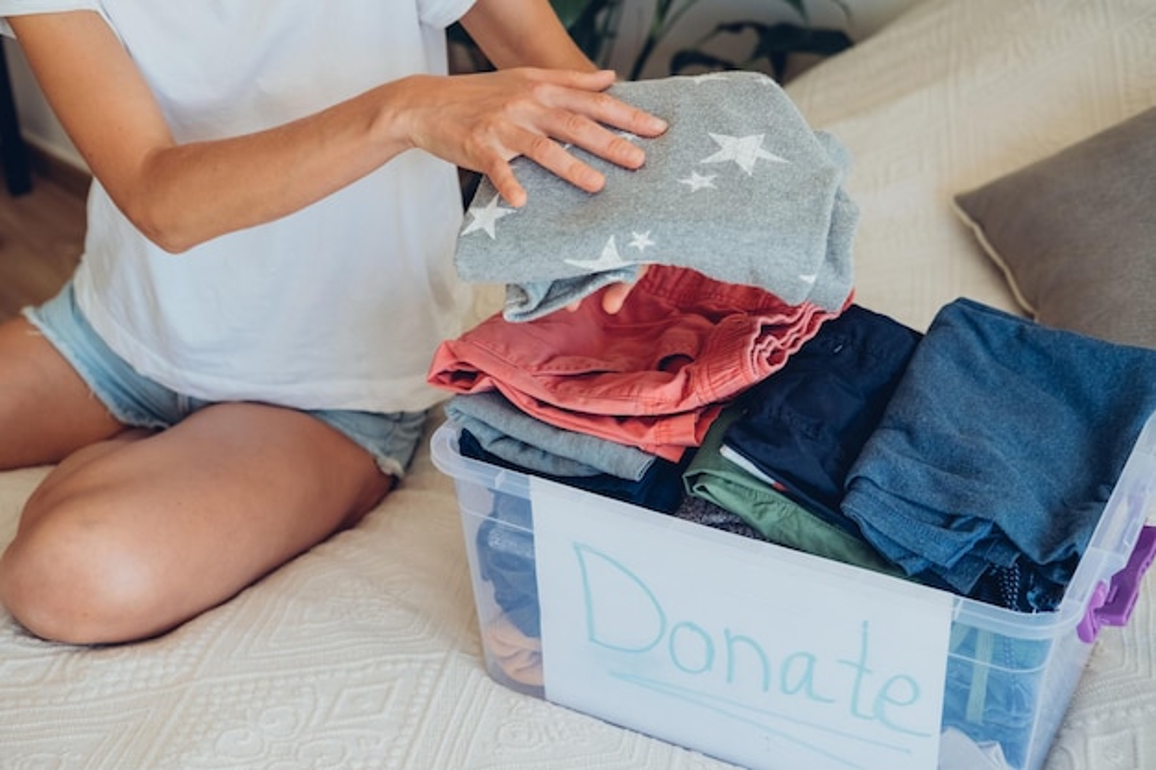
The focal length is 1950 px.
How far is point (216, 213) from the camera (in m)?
1.246
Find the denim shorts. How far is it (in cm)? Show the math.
Position in the image: (176, 405)
Endpoints: (24, 312), (412, 453)
Size in the image = sqrt((412 - 24)**2 + (453 - 312)**2) = 413 px
Real size ~ 32.0 cm
Distance from the camera = focal length * real size / size in the image = 1950 * 32.0 / 413 = 151.1 cm
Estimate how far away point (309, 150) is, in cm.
119.7
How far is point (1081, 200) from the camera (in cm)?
147.3
